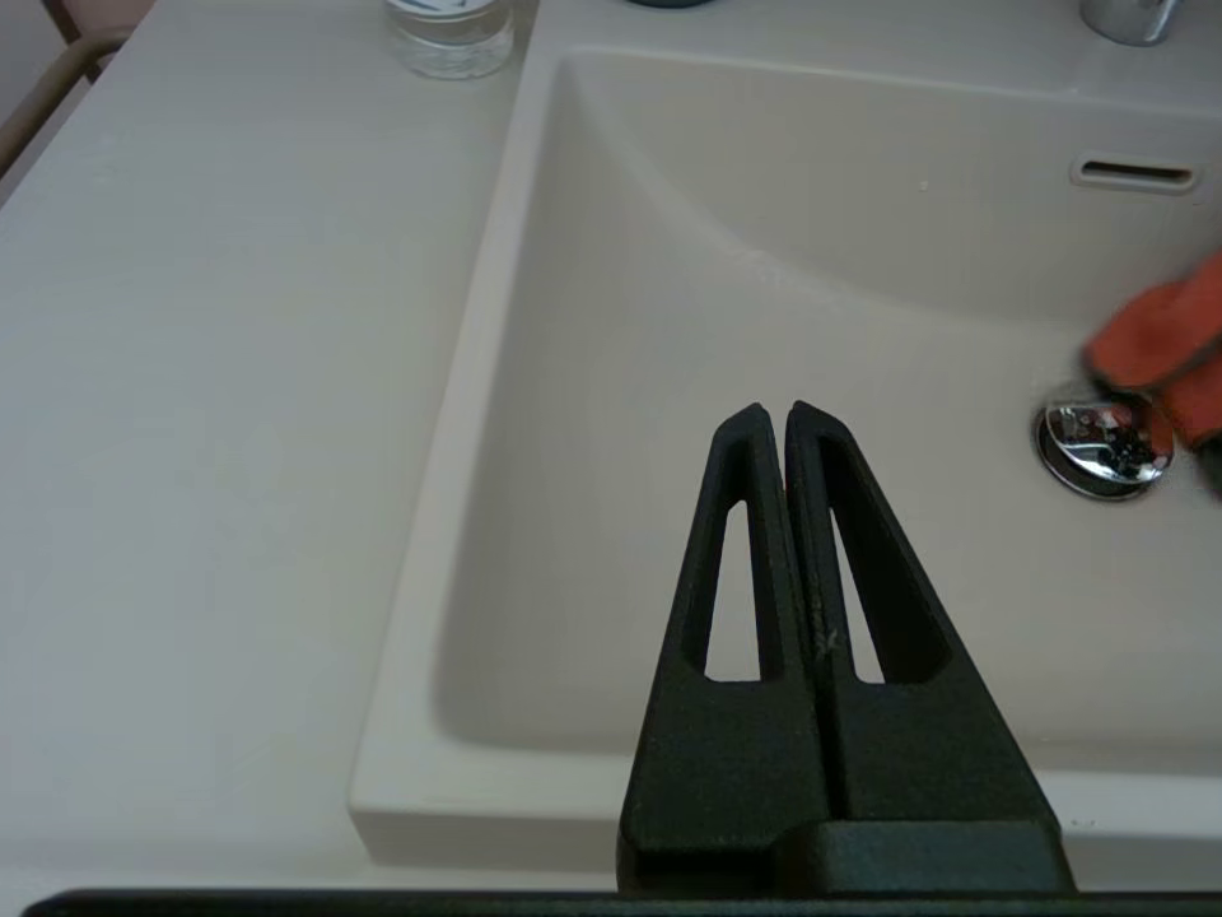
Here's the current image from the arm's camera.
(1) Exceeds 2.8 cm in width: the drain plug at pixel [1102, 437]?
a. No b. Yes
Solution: b.
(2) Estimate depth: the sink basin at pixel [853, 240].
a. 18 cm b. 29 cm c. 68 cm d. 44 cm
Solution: d.
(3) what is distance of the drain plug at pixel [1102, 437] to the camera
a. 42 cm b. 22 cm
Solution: a.
